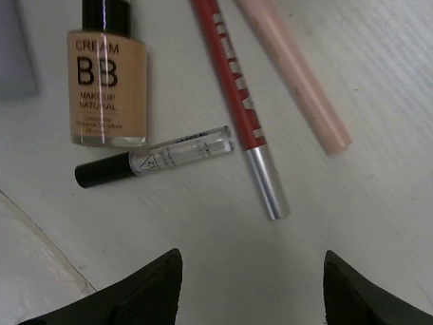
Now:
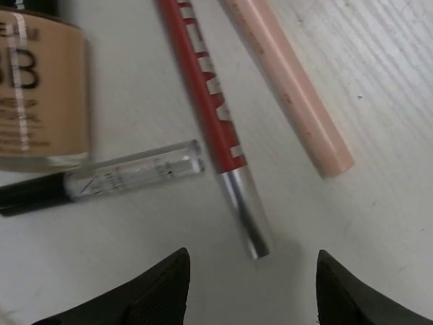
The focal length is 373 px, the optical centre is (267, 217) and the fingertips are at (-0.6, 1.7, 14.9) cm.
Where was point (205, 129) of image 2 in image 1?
[234, 117]
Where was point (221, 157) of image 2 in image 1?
[246, 137]
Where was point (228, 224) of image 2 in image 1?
[251, 192]
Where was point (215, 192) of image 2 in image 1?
[241, 167]
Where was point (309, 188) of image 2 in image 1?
[316, 163]
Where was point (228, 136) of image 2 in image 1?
[251, 121]
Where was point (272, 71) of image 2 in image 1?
[285, 71]
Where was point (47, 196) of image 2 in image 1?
[116, 171]
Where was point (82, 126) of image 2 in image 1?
[143, 115]
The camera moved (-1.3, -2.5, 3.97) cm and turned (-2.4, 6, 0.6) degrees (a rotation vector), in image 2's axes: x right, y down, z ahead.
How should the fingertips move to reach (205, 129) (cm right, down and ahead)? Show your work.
In image 1: (234, 117)
Lens distortion: small
Corrected for the turn = (234, 117) rotated by (2.4, -6, -0.6) degrees = (192, 99)
Shift in y = 99 - 129 = -30 px
Pixels from centre = 99 - 217 = -118 px
Depth = (focal length * move down - pixels from centre * move ahead) / shift = (373 * (-2.5) - (-118) * 3.97) / (-30) = (-932.5 - (-468.46)) / (-30) = -464.04 / (-30) = 15.5 cm
Right of the camera = (x - centre x) * depth / focal length = (205 - 267) * 15.5 / 373 = -2.6 cm
Down from the camera = (y - centre y) * depth / focal length = (129 - 217) * 15.5 / 373 = -3.7 cm
Offset = (right, down, depth) - fingertips = (-2.6, -3.7, 15.5) - (-0.6, 1.7, 14.9) = (-2.0, -5.4, 0.6) cm
Is that point where the fingertips would close? no
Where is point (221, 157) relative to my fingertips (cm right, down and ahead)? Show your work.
In image 1: (246, 137)
Lens distortion: small
Corrected for the turn = (246, 137) rotated by (2.4, -6, -0.6) degrees = (205, 120)
Shift in y = 120 - 157 = -37 px
Pixels from centre = 120 - 217 = -97 px
Depth = (focal length * move down - pixels from centre * move ahead) / shift = (373 * (-2.5) - (-97) * 3.97) / (-37) = (-932.5 - (-385.09)) / (-37) = -547.41 / (-37) = 14.8 cm
Right of the camera = (x - centre x) * depth / focal length = (221 - 267) * 14.8 / 373 = -1.8 cm
Down from the camera = (y - centre y) * depth / focal length = (157 - 217) * 14.8 / 373 = -2.4 cm
Offset = (right, down, depth) - fingertips = (-1.8, -2.4, 14.8) - (-0.6, 1.7, 14.9) = (-1.2, -4.1, -0.1) cm
Is that point where the fingertips would close? no
